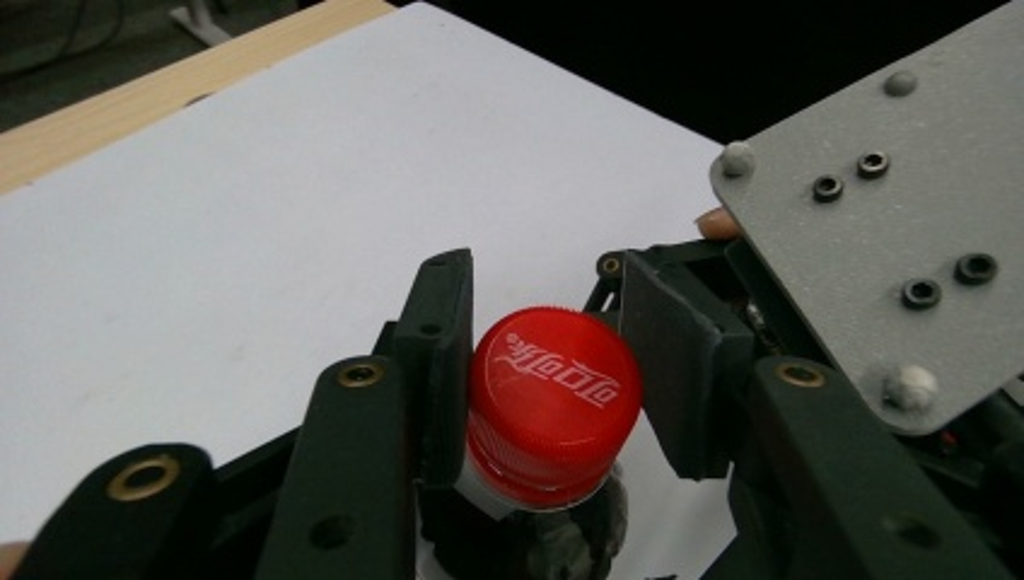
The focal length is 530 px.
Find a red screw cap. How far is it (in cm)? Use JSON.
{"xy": [554, 404], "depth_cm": 9.9}
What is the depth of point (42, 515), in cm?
24.2
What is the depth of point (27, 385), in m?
0.27
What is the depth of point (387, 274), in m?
0.34
